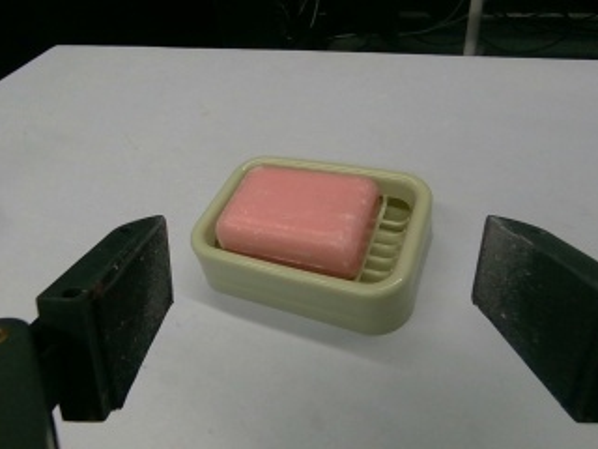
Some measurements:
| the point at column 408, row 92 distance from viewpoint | 13.3in |
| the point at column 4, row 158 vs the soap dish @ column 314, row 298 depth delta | 7.7in |
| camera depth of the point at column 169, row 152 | 13.6in |
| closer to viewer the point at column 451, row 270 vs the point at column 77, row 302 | the point at column 77, row 302 |
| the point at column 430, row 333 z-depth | 7.8in |
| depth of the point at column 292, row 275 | 7.7in |
